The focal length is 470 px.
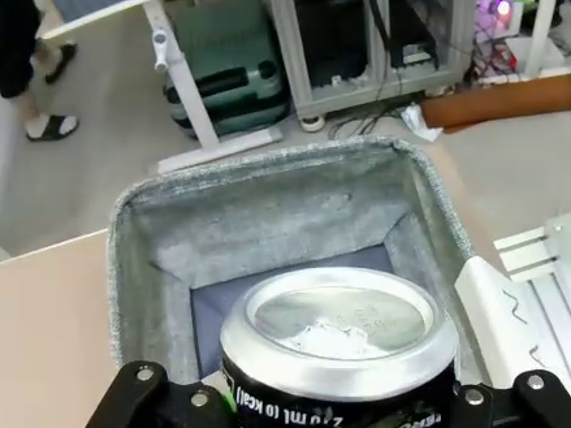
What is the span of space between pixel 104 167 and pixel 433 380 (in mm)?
1756

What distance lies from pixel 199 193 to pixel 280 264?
0.290 feet

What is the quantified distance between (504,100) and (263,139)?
82.7cm

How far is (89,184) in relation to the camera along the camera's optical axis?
165.3 centimetres

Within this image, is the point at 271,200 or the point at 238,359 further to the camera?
the point at 271,200

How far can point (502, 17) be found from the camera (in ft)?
4.800

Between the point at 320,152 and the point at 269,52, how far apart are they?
1276 mm

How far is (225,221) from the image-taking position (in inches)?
12.47

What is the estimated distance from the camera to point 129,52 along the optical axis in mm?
2146

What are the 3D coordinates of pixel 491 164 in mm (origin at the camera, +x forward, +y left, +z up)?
(1374, -643, 162)

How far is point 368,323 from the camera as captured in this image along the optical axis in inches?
4.67

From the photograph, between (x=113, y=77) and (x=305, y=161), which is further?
(x=113, y=77)

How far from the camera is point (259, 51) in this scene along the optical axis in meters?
1.482

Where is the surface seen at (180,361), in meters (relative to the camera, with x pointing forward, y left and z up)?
(0.305, 0.073, -0.099)

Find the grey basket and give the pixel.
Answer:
(277, 217)

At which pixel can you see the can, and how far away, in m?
(341,361), 0.100 m

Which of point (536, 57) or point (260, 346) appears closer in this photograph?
point (260, 346)

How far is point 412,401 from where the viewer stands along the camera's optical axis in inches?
3.82

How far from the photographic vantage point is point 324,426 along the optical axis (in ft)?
0.314
